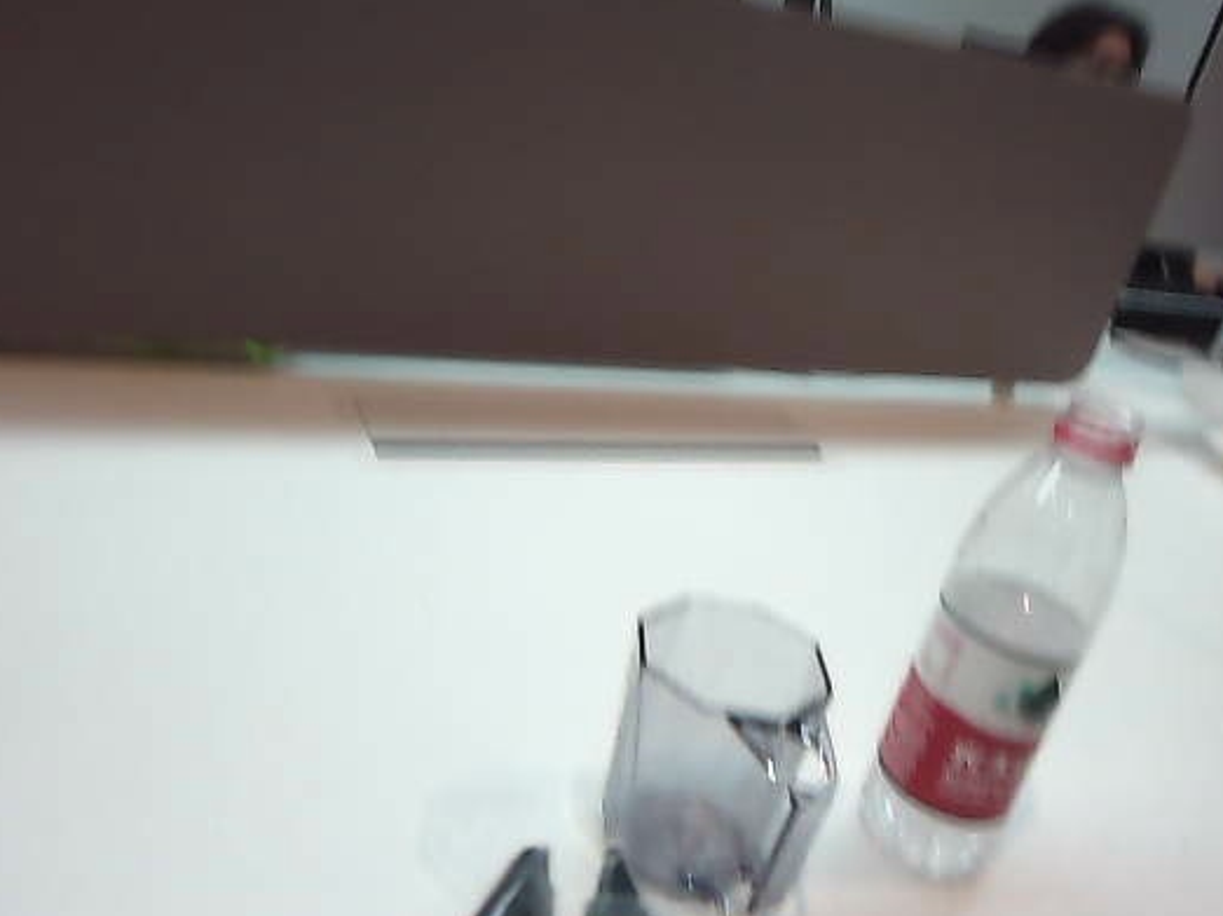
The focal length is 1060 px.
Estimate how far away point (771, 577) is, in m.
0.687
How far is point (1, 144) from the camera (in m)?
0.664
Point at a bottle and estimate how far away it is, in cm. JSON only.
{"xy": [1025, 591], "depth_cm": 41.9}
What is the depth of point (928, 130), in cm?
91.5
